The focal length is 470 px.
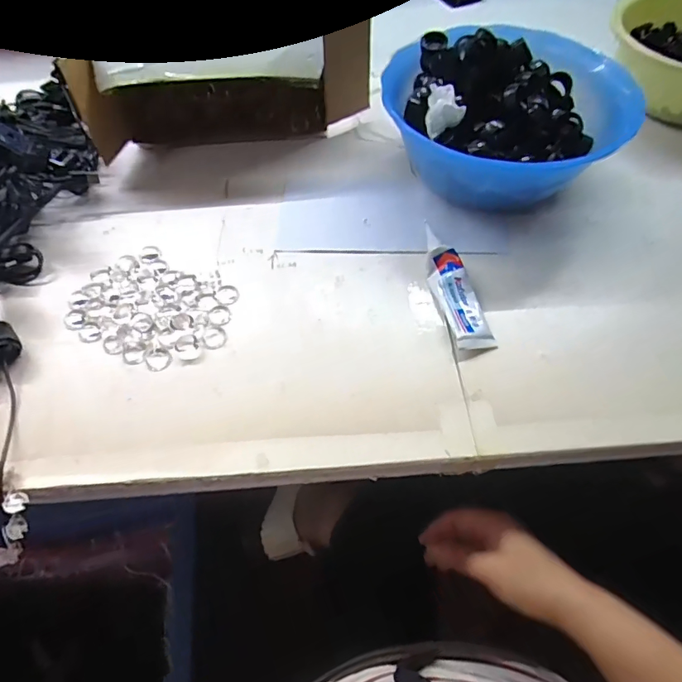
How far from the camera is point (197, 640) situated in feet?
1.697

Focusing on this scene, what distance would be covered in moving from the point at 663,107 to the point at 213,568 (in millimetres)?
757

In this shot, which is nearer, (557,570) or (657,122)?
(557,570)

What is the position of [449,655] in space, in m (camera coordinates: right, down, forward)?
(0.094, 0.270, 0.402)

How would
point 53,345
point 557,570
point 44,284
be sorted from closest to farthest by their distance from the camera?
1. point 557,570
2. point 53,345
3. point 44,284

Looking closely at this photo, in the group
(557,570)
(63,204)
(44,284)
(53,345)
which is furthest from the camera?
(63,204)

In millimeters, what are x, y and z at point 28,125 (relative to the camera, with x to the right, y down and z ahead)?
(-371, -256, 555)

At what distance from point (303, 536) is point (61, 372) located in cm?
33.1

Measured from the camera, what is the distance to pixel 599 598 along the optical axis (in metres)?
0.344

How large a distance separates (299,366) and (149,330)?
14.1 centimetres

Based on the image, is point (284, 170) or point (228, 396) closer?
point (228, 396)

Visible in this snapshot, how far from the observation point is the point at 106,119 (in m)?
0.509

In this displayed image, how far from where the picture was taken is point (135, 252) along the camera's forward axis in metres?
0.481

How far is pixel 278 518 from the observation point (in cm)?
58.2

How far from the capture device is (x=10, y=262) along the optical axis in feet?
1.472

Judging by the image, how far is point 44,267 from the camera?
475mm

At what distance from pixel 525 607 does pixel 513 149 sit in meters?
0.433

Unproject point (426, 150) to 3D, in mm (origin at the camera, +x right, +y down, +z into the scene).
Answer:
(78, -174, 426)

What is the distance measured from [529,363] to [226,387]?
0.262m

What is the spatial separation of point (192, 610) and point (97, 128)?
0.541 m

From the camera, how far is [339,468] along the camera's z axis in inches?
14.06

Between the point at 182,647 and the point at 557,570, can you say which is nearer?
the point at 557,570

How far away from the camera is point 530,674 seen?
0.387 metres
